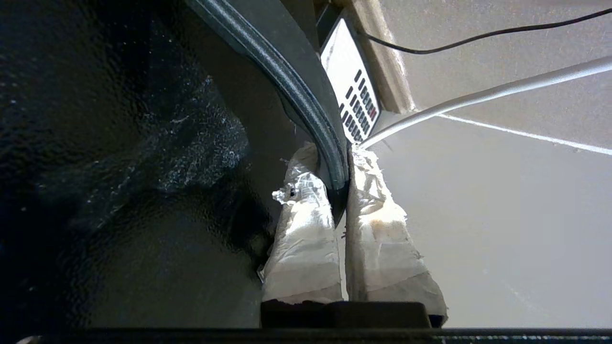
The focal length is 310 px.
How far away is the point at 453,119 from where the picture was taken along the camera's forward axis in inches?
18.32
